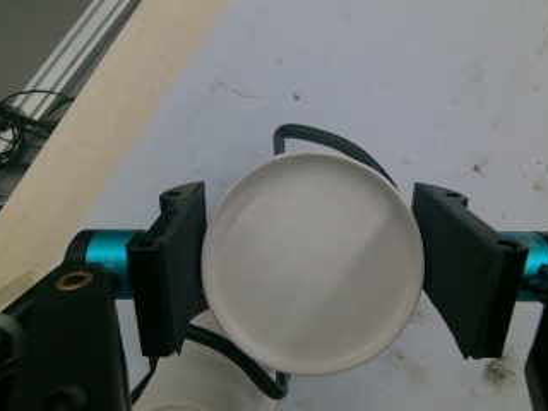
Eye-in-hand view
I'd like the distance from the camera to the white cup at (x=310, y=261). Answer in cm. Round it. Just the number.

10

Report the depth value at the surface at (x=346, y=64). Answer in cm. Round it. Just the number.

30

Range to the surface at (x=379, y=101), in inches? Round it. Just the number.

12

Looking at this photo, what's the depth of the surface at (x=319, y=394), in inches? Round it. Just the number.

11

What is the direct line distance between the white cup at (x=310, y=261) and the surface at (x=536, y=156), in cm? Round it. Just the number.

29

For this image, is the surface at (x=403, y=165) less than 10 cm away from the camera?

no

